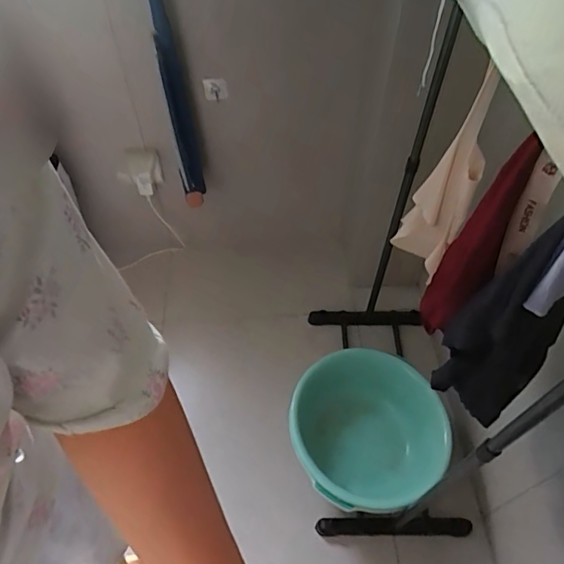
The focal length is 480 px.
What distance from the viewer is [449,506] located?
3.811 feet

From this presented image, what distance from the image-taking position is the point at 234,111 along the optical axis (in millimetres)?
1260

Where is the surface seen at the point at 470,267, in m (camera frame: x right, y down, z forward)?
(0.286, -0.022, 0.728)

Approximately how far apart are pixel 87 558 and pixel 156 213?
107.5cm

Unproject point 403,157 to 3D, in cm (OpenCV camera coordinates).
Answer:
(28.1, -29.0, 111.2)

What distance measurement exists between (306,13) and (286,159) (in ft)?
1.845

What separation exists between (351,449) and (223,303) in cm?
76.9

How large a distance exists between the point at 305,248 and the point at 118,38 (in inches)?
32.99

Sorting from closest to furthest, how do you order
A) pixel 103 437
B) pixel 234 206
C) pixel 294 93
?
1. pixel 103 437
2. pixel 294 93
3. pixel 234 206

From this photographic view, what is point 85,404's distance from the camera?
296 millimetres

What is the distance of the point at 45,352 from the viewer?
0.247 m

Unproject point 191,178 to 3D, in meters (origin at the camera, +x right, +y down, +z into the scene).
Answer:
(-0.255, -0.291, 1.344)

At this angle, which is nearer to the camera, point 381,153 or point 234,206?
point 381,153

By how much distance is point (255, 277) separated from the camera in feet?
5.768

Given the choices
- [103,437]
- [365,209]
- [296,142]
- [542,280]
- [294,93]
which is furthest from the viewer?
[365,209]

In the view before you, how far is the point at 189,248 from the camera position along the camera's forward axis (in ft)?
5.608

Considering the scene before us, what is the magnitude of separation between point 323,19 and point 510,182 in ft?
1.364

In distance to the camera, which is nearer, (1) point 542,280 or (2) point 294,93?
(1) point 542,280

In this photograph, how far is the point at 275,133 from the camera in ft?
4.144

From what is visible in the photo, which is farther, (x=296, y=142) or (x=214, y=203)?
(x=214, y=203)

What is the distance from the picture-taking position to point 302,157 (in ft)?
4.321

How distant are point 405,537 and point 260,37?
3.888ft

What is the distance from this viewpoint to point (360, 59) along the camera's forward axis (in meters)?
0.851
